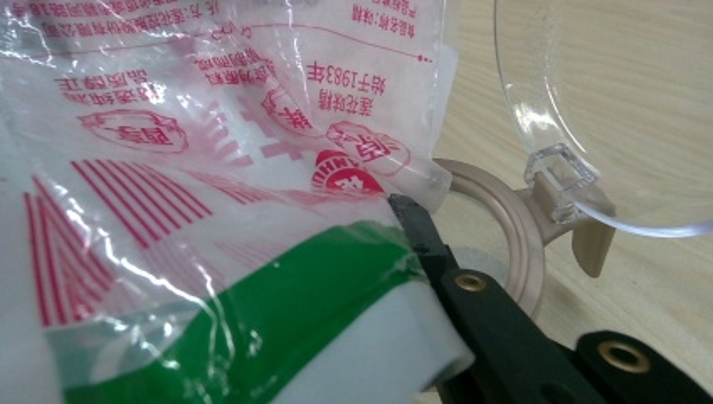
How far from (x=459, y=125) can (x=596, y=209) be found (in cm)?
16.7

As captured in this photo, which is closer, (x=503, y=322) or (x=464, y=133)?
(x=503, y=322)

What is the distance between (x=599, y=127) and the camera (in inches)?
9.00

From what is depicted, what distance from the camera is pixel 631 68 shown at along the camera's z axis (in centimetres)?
24.5

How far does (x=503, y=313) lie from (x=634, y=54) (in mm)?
277

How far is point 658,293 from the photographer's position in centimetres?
17.1

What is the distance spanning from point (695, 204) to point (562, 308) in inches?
3.48

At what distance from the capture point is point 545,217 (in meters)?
0.12

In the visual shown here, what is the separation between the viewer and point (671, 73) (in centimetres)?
23.2

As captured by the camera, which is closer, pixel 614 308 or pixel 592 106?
pixel 614 308

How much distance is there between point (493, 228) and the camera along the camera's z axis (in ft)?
0.71

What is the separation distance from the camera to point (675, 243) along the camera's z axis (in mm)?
180

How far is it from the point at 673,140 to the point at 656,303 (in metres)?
0.10

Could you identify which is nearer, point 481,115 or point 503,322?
point 503,322

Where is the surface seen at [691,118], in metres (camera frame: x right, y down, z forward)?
(0.196, -0.048, 0.212)

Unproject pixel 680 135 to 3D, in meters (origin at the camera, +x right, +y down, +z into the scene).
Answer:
(0.186, -0.038, 0.208)

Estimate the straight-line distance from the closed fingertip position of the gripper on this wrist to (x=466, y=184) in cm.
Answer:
3.1

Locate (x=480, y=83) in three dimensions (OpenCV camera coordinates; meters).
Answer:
(0.097, -0.092, 0.283)

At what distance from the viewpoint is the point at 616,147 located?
0.713 ft

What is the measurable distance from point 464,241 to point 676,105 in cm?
15.3

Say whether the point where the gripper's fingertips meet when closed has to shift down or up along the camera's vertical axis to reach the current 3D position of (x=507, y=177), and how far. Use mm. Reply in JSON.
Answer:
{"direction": "up", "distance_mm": 22}

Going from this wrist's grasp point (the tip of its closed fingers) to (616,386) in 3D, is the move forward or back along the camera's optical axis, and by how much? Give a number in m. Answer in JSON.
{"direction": "back", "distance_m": 0.060}

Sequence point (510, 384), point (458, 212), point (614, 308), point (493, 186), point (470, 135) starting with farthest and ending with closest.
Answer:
point (470, 135)
point (458, 212)
point (614, 308)
point (493, 186)
point (510, 384)

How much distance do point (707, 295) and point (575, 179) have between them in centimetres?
12.2

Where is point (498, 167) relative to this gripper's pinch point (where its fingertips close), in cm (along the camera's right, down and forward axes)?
(8.4, -2.9, 12.4)

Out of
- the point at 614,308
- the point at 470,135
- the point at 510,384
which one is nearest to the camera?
the point at 510,384

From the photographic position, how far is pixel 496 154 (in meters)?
0.24
